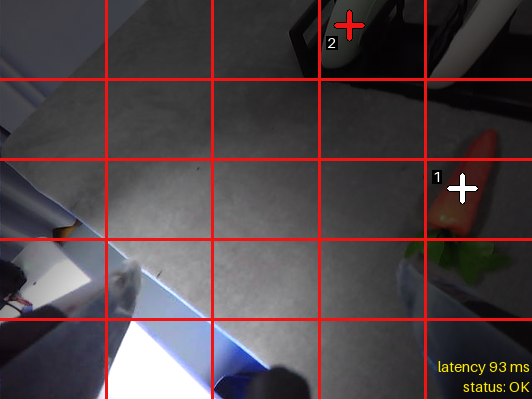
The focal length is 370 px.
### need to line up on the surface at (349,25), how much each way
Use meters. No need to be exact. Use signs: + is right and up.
(0.08, 0.10)

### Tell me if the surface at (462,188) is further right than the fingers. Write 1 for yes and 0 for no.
1

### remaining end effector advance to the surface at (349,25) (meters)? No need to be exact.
0.33

